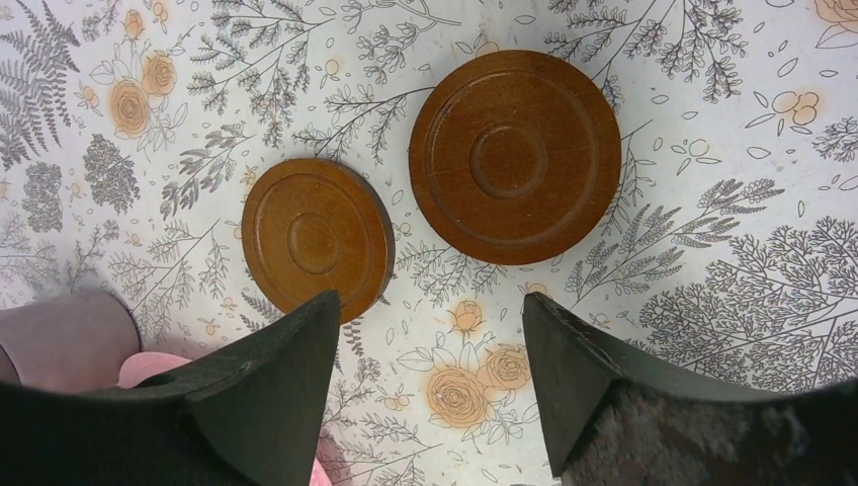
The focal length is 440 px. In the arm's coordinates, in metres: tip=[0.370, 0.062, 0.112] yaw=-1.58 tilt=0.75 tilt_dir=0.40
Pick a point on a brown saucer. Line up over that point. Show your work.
Brown saucer: pixel (513, 152)
Spot straight below the gripper: (494, 248)
Error right in the picture ≈ 0.009 m
Error up in the picture ≈ 0.051 m
Picture right, in the arm's axes = (cos(yaw), sin(yaw)) = (cos(-1.58), sin(-1.58)) = (-0.009, -1.000)
Picture up, in the arm's axes = (-sin(yaw), cos(yaw)) = (1.000, -0.009)
Move = error right · picture right + error up · picture up = 0.009 · (-0.009, -1.000) + 0.051 · (1.000, -0.009) = (0.051, -0.009) m
Goal = tip + move = (0.370, 0.062) + (0.051, -0.009) = (0.421, 0.053) m
Distance to move = √(0.051² + (-0.009)²) = 0.052 m
Lined up already (within 0.02 m)? 0.052 ≥ 0.02, so no
